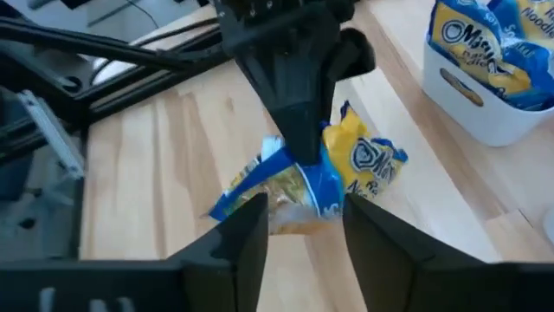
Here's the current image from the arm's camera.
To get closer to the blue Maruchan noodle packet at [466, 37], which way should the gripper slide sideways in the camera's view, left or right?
Right.
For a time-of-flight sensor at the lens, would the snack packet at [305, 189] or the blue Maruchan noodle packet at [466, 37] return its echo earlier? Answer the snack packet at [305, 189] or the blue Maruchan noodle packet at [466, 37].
The snack packet.
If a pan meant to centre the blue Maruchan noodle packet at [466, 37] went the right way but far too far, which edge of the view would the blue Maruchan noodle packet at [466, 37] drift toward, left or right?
Left.
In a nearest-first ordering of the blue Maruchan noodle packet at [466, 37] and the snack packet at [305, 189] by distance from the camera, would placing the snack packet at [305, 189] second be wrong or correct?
Wrong.
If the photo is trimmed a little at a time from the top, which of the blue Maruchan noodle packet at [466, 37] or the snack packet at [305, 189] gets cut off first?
The blue Maruchan noodle packet.
